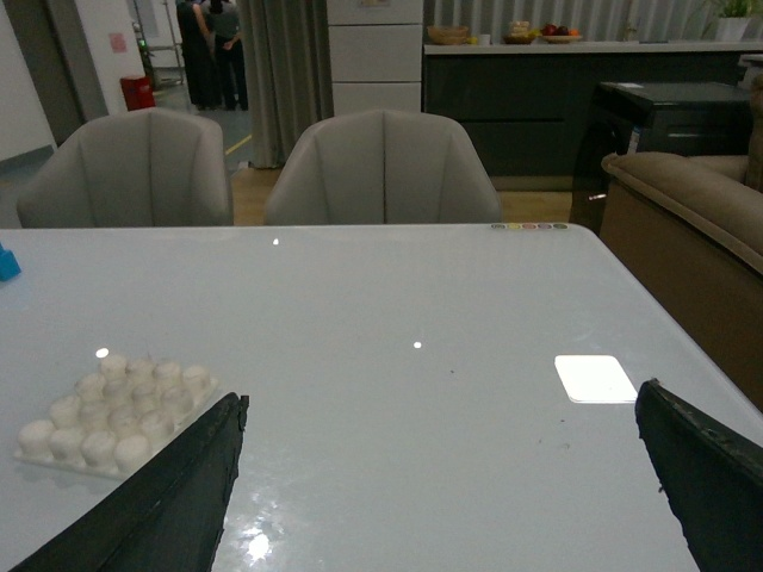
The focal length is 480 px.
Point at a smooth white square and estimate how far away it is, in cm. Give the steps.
Location: (591, 378)
Edges: (562, 379), (628, 379)
Size in pixels = 628 − 562 = 66 px
True size ≈ 7.2 cm
Distance from the camera = focal length × true size ÷ size in pixels = 480 × 7.2 ÷ 66 = 52.4 cm
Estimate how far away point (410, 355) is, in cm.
54.9
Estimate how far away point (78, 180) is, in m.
1.051
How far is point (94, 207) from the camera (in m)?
1.078
